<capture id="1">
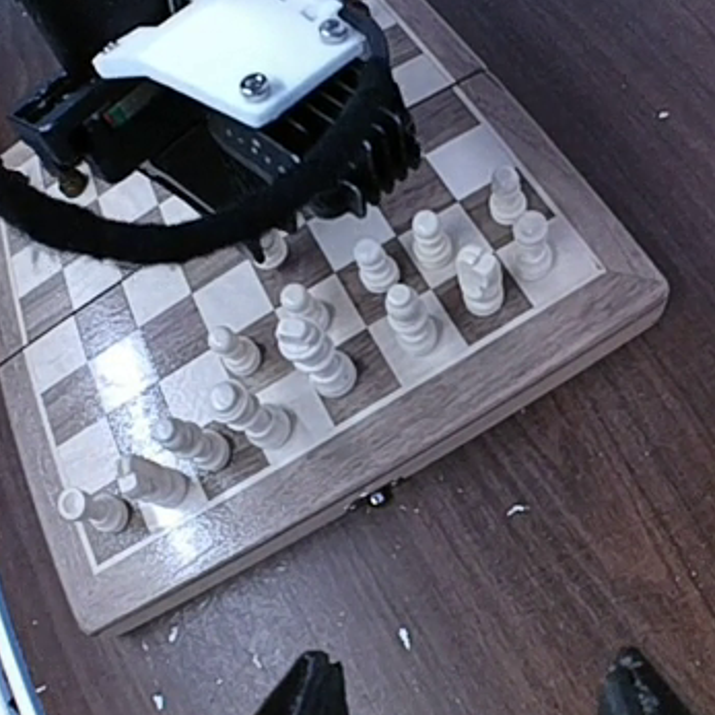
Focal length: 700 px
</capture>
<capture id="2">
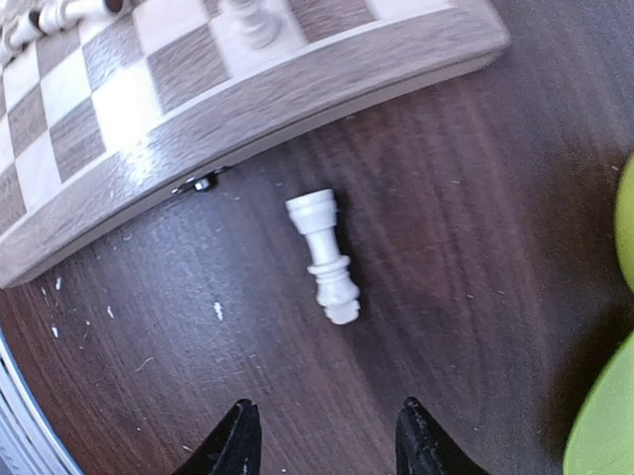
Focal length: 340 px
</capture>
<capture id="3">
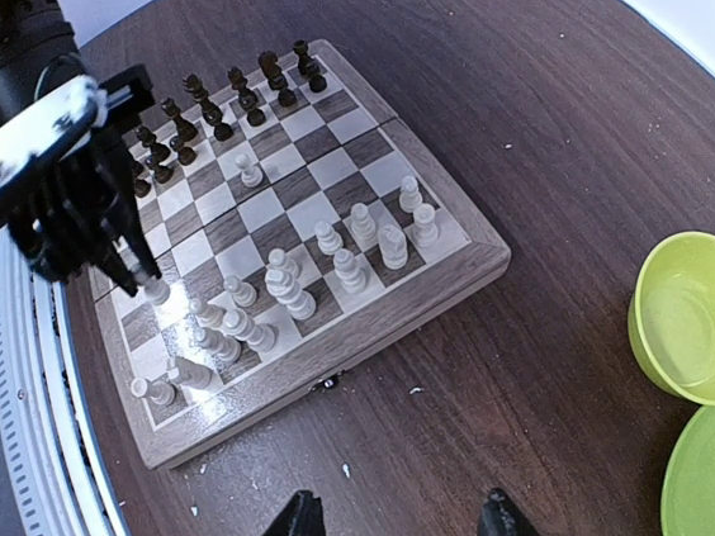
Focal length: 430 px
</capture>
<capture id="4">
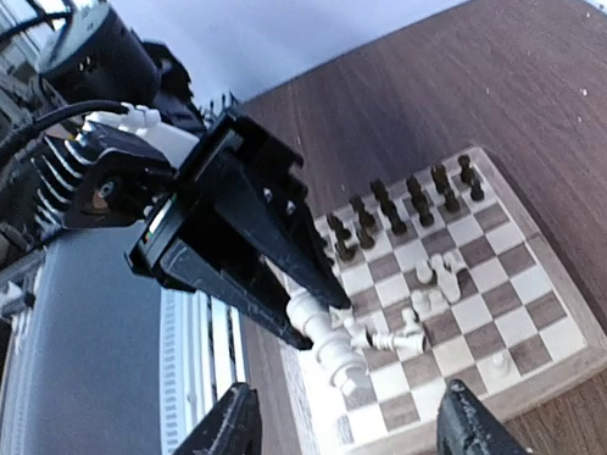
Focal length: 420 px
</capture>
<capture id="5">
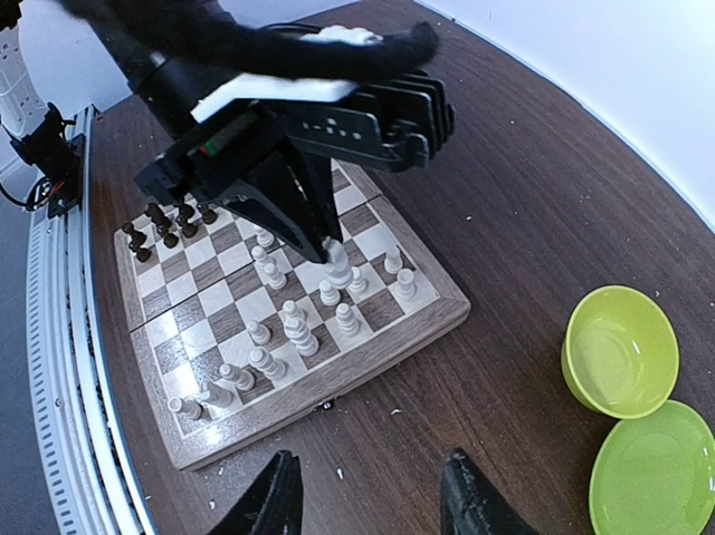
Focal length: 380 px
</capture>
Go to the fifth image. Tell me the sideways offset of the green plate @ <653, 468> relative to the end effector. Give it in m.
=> Probably 0.256 m right.
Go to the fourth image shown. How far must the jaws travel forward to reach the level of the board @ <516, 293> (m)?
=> That'd be 0.214 m.
